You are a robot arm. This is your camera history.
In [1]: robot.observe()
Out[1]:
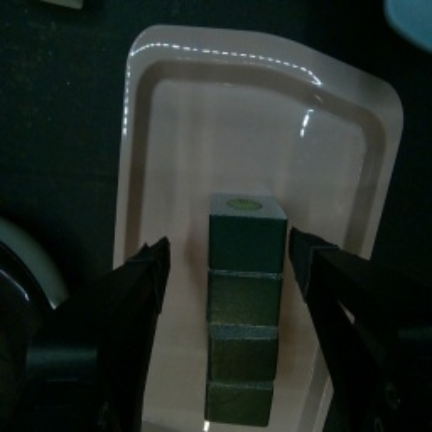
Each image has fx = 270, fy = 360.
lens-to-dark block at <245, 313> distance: 12 centimetres
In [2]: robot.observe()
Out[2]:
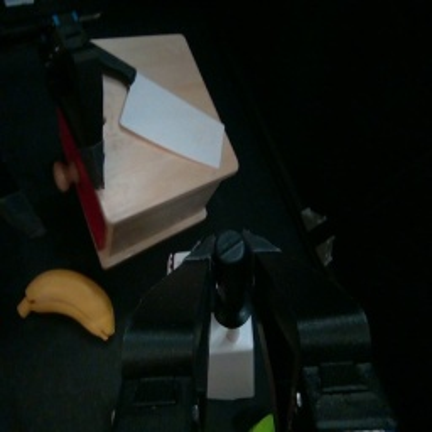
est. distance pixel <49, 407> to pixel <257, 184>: 33 centimetres
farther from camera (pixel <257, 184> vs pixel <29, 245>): pixel <257, 184>
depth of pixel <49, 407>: 23 centimetres
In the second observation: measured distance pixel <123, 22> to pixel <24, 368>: 39 centimetres
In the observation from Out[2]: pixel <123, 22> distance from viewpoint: 43 centimetres
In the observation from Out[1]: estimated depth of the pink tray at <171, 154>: 15 centimetres
